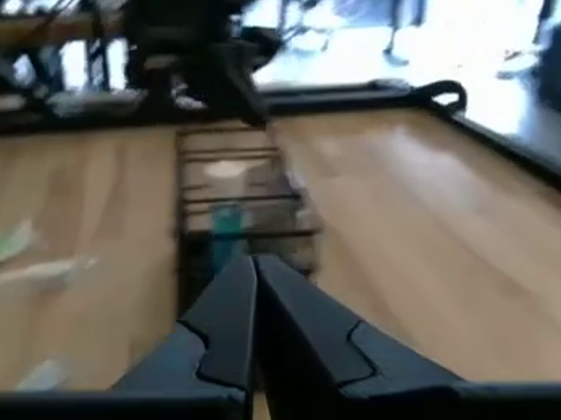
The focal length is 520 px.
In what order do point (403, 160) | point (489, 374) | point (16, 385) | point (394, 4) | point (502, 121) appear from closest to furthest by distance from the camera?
point (16, 385), point (489, 374), point (403, 160), point (502, 121), point (394, 4)

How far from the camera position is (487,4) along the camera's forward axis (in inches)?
171.34

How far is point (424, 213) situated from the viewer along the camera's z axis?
0.486 meters

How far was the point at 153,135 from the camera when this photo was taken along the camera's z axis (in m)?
0.644

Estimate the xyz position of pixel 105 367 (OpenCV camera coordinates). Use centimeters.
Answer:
(-10.2, 9.2, 29.8)

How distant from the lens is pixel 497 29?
436.2cm

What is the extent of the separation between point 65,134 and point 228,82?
0.989ft

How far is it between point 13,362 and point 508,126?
3.137 m

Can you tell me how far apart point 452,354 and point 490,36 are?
463.5 centimetres

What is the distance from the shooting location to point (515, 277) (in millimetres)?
398

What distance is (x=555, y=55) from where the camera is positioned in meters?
3.289

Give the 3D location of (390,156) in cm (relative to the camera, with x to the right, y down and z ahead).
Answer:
(12.0, -6.0, 60.1)

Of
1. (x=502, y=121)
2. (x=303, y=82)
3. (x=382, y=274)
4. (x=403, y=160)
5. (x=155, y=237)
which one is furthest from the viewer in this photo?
(x=502, y=121)

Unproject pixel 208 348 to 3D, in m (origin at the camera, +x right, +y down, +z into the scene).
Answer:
(-0.009, 0.018, 0.067)

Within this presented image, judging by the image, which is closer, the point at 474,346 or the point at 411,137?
the point at 474,346

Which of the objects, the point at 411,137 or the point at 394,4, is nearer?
the point at 411,137

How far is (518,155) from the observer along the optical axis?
0.591 meters

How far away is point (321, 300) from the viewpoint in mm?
85

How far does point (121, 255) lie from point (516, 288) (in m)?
0.290

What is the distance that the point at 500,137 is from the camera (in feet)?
2.061

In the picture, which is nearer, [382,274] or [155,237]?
[382,274]

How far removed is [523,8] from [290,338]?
15.381ft

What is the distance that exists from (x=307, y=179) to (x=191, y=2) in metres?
0.213
